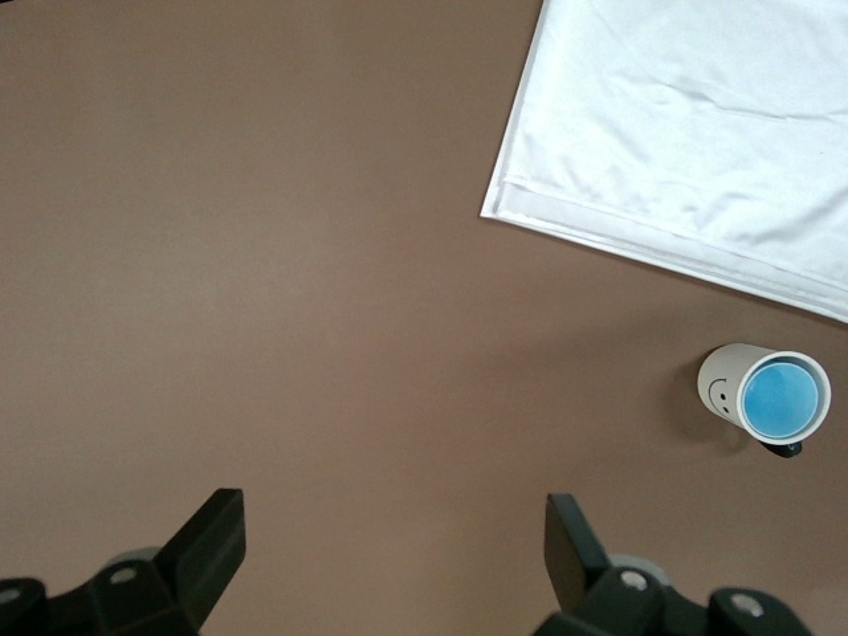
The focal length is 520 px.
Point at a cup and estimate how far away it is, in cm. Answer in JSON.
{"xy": [770, 391], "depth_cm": 53.5}
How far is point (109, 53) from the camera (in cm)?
54.6
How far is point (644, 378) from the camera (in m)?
0.59
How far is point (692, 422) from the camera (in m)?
0.60
